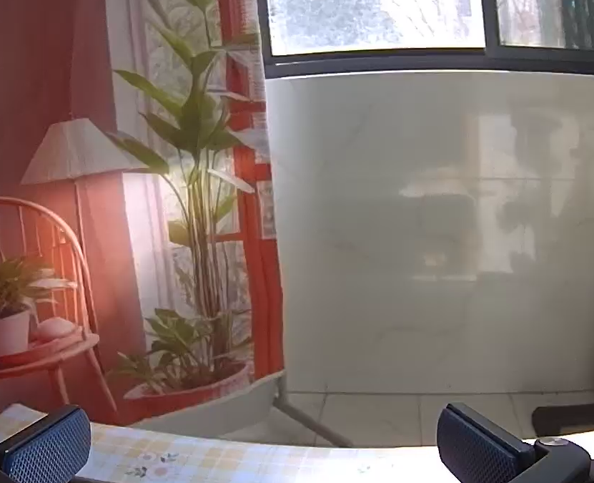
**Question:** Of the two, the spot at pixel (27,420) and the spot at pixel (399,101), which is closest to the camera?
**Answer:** The spot at pixel (27,420).

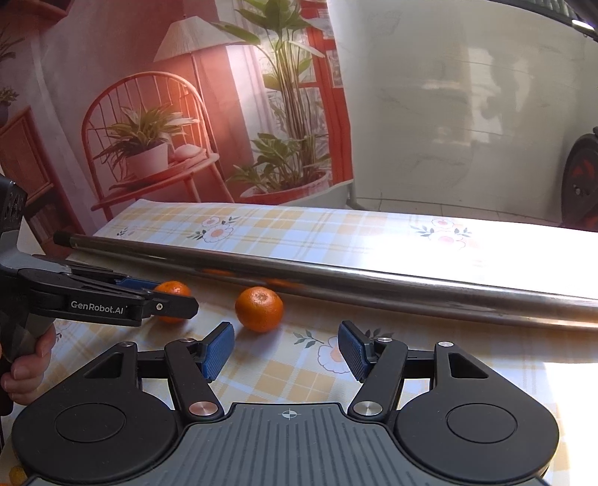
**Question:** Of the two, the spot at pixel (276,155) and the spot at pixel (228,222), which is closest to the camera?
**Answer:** The spot at pixel (228,222).

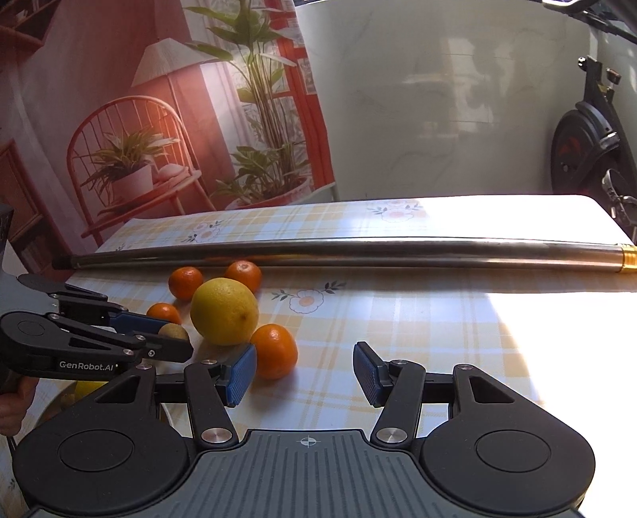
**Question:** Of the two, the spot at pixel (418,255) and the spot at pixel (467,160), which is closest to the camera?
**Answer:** The spot at pixel (418,255).

